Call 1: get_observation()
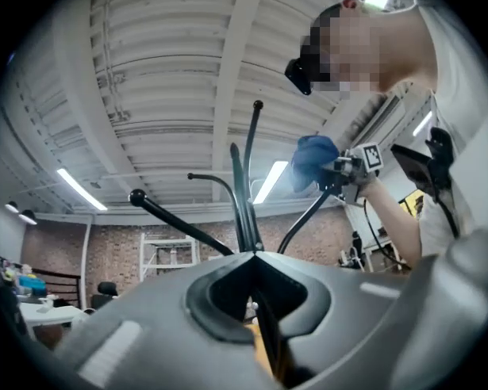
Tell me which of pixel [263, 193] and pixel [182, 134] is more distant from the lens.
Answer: pixel [263, 193]
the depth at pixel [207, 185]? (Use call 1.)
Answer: 7.9 feet
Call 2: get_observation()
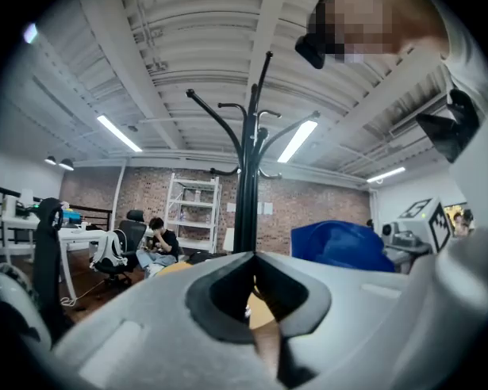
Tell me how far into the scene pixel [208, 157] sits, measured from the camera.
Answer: 8.5 feet
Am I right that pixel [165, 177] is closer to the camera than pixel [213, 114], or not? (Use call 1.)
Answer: nope
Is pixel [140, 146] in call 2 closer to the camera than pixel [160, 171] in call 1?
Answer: nope
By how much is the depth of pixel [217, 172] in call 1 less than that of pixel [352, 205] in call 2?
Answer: 4.6 feet
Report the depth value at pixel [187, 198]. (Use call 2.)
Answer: 8.5 feet
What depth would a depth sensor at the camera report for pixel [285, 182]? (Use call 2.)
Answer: 9.6 feet
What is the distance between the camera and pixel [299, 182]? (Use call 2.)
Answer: 9.7 feet
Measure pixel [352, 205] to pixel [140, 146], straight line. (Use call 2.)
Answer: 21.6 feet
